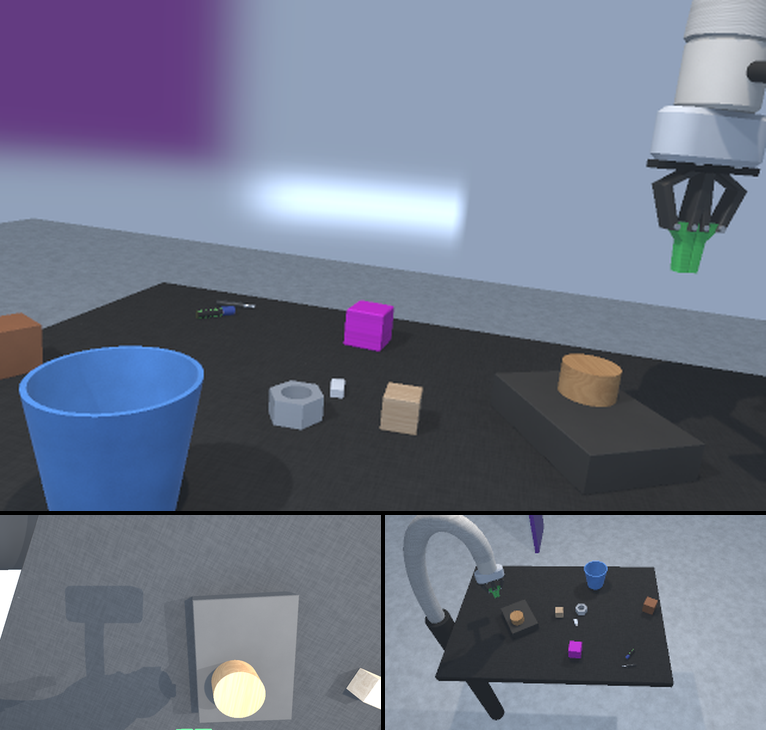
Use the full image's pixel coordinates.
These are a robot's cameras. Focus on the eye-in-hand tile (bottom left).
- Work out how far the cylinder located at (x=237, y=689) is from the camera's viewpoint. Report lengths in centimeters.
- 20.0 centimeters
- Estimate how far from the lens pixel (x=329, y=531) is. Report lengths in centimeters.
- 21.9 centimeters
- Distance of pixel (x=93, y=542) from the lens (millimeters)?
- 225 millimeters
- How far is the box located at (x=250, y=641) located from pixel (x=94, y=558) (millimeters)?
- 176 millimeters
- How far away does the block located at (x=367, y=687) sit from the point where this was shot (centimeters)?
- 23.6 centimeters
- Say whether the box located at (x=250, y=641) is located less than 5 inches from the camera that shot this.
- nope
